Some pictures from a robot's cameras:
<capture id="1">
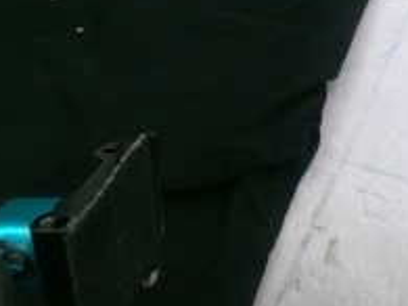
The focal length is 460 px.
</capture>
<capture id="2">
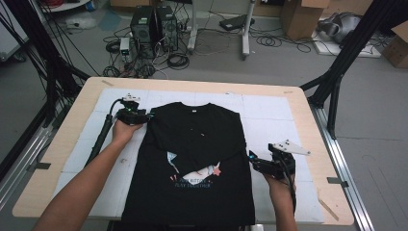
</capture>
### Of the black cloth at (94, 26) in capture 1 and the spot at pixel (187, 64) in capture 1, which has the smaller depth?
The spot at pixel (187, 64) in capture 1 is closer to the camera.

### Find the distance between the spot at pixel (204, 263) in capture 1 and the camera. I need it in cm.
It's 15.8cm away.

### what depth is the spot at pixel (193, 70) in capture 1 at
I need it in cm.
I'd estimate 22.4cm.

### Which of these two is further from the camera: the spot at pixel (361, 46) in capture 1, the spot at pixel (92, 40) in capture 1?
The spot at pixel (92, 40) in capture 1, I'd say.

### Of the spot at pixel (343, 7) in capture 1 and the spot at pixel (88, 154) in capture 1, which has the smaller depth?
The spot at pixel (88, 154) in capture 1 is the nearer one.

